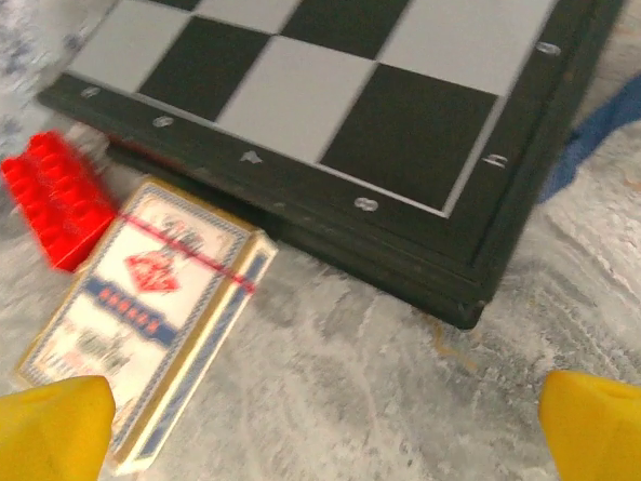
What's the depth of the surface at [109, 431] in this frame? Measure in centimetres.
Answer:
The distance from the camera to the surface at [109, 431] is 9.4 centimetres.
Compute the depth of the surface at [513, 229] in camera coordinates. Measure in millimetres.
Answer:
The z-distance from the camera to the surface at [513, 229] is 108 millimetres.
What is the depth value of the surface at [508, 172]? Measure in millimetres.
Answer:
The depth of the surface at [508, 172] is 114 millimetres.
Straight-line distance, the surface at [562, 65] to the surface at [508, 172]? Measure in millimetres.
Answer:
Going straight from the surface at [562, 65] to the surface at [508, 172] covers 39 millimetres.
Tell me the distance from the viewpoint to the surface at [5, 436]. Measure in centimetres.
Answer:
From the viewpoint of this photo, the surface at [5, 436] is 6.6 centimetres away.
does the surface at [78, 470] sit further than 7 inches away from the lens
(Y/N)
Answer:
N
